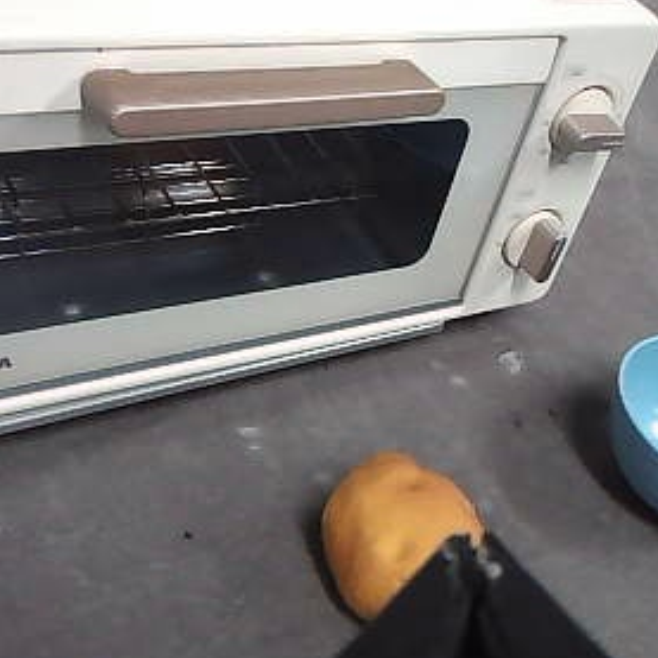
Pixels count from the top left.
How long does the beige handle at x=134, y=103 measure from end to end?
About 0.135 m.
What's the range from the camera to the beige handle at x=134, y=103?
It's about 0.358 m away.
